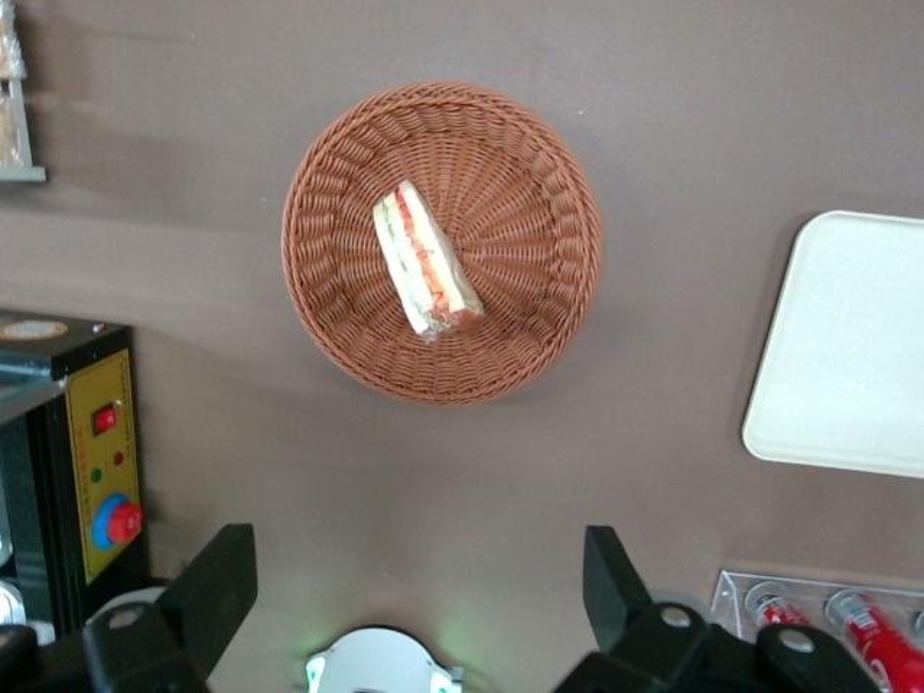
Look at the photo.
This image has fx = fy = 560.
Input: Along the approach vector, what's the offset from the TCP to the sandwich near [422, 264]? A rough figure will do. Write numbers in words.
Output: thirty-two centimetres
Input: Relative to the TCP, is the basket near [533, 217] off to the right? Answer yes or no.
Output: yes
Input: how far ahead along the gripper direction is the basket near [533, 217]
A rough figure will do. Write numbers in words.
Output: forty centimetres
Input: does the gripper need to shift left to line up with the sandwich near [422, 264]
Answer yes or no.
Output: yes
Input: In the wrist cam, what up/down offset separates the end effector's pointing axis from the sandwich near [422, 264]? A rough figure will do. Write numbers in words.
Output: up seven centimetres
